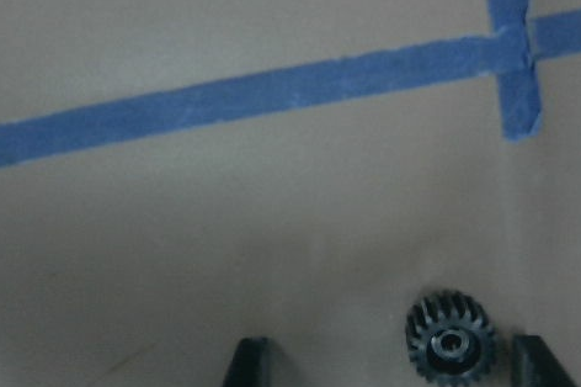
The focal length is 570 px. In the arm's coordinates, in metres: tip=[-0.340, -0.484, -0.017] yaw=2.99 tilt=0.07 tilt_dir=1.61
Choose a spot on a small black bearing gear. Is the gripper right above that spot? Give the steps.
Small black bearing gear: at (452, 339)
Going straight down, the gripper lands at: (388, 362)
Offset right in the picture: about 0.014 m
Offset up in the picture: about 0.014 m
Picture right, in the arm's axes = (cos(yaw), sin(yaw)) = (cos(2.99), sin(2.99)) = (-0.989, 0.151)
Picture up, in the arm's axes = (-sin(yaw), cos(yaw)) = (-0.151, -0.989)
Move = offset right * picture right + offset up * picture up = 0.014 * (-0.989, 0.151) + 0.014 * (-0.151, -0.989) = (-0.016, -0.012) m
Goal = tip + move = (-0.340, -0.484) + (-0.016, -0.012) = (-0.356, -0.496) m
Length of the move = sqrt((-0.016)^2 + (-0.012)^2) = 0.02000 m
Lined up (within 0.02 m)? 0.02000 >= 0.02, so no
